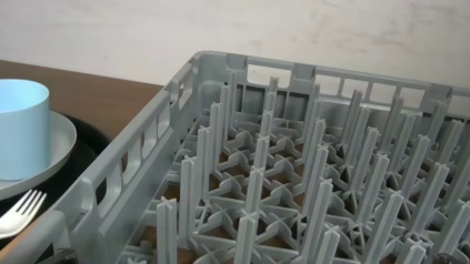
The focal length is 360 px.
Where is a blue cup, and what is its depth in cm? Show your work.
Pixel: (9, 158)
Opposite edges: (0, 80), (3, 179)
Size in the image = √((3 - 0)² + (179 - 80)²) = 99 px
Real size ≈ 10.2 cm
Depth = focal length · real size / size in the image = 360 · 10.2 / 99 = 37.1 cm
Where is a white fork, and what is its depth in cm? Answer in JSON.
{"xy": [17, 217], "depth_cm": 31.9}
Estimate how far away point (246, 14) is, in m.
0.57
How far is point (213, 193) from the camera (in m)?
0.36
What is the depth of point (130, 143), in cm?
28.2
